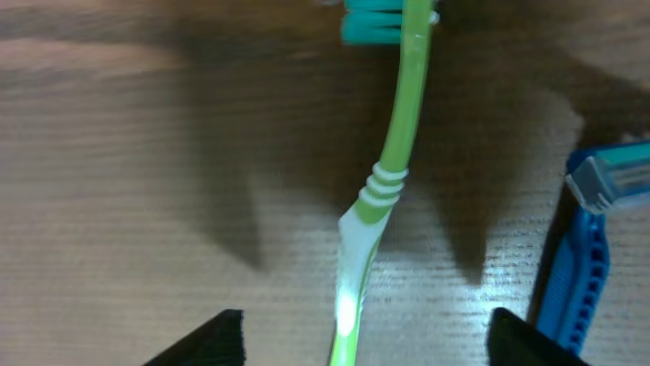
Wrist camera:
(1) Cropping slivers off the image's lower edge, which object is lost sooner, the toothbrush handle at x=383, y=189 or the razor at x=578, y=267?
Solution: the razor
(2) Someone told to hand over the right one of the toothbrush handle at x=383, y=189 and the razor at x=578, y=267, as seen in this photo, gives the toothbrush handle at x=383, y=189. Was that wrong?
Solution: yes
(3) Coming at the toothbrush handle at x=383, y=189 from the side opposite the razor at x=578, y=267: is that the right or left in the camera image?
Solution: left
